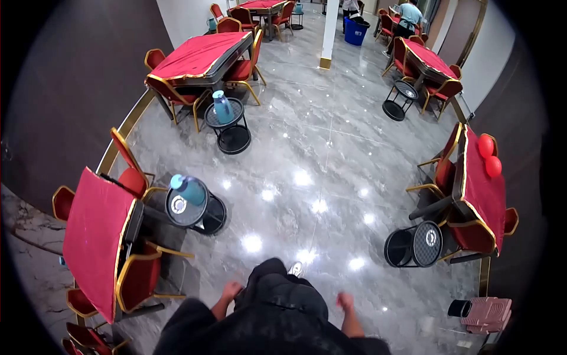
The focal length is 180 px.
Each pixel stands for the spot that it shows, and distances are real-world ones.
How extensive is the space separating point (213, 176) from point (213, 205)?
0.292 meters

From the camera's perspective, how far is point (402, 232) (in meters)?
1.357

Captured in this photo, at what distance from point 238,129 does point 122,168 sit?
152.6cm

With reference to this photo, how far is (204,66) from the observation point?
127.0 centimetres

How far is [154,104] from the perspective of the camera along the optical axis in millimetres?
2095

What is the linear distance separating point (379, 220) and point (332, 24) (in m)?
2.210

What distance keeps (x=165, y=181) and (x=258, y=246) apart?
1.158m

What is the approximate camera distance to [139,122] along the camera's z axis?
6.363ft

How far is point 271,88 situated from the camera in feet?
6.915

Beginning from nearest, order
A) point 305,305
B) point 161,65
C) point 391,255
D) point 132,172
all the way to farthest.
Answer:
1. point 305,305
2. point 132,172
3. point 391,255
4. point 161,65

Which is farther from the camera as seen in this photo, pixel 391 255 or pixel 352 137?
pixel 352 137

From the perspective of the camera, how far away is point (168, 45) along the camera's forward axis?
1.784 meters

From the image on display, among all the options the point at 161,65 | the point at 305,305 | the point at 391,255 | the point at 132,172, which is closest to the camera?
the point at 305,305

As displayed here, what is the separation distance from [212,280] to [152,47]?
8.492ft

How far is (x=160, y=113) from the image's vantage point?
1.982 meters

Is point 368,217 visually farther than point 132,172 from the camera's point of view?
Yes

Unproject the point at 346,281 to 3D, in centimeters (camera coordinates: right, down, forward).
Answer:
(56.2, 85.4, 120.3)

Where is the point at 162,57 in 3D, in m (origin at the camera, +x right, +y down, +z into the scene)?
(-1.345, -1.379, 1.492)

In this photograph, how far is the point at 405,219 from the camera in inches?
54.44

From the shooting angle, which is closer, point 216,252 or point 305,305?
point 305,305

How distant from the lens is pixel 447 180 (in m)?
1.077

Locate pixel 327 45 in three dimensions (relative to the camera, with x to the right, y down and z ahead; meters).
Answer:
(0.679, -1.700, 1.886)

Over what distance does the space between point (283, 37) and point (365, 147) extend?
2.601 m
